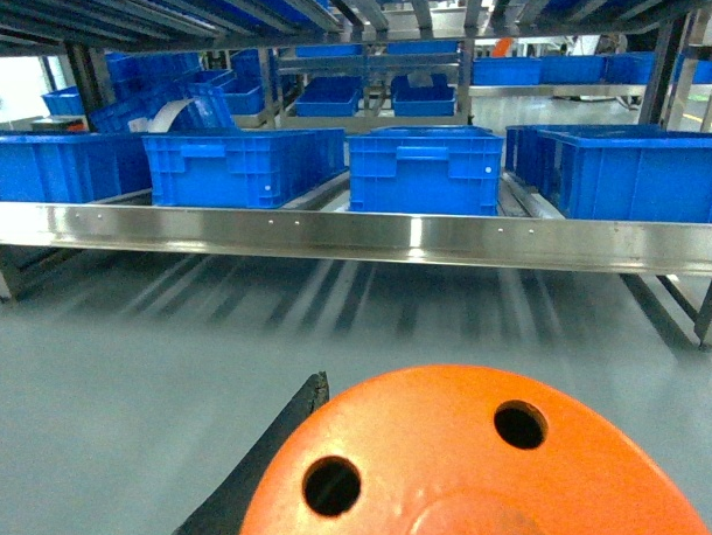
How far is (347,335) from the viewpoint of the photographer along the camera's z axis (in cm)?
124.6

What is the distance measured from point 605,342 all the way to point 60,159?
1379mm

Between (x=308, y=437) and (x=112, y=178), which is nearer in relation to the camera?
(x=308, y=437)

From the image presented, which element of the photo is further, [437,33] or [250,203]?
[437,33]

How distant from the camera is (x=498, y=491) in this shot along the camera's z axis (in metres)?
0.065

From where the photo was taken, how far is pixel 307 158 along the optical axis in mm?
1364

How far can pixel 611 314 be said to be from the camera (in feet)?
4.226

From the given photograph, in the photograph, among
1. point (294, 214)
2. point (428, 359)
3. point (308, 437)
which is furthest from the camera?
point (428, 359)

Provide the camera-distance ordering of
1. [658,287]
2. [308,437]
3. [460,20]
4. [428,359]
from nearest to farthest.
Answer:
[308,437] → [428,359] → [658,287] → [460,20]

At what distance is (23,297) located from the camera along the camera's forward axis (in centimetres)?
150.1

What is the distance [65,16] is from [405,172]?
1.196 metres

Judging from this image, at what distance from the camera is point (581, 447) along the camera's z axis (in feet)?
0.234

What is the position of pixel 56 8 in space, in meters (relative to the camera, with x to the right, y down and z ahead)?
(-0.856, -0.740, 1.352)

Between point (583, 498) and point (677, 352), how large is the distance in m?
1.319

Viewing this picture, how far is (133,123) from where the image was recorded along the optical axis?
1.585 metres

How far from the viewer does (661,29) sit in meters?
1.332

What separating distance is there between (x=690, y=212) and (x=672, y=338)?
434 millimetres

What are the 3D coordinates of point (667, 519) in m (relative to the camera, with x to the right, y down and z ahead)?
(0.043, 0.035, 0.063)

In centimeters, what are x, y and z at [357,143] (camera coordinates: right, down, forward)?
(0.3, -24.8, 93.7)

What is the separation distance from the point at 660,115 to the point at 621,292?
1.957ft

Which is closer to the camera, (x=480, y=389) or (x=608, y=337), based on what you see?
(x=480, y=389)

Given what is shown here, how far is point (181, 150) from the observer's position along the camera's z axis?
108.5 cm

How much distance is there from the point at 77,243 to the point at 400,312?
2.755 feet
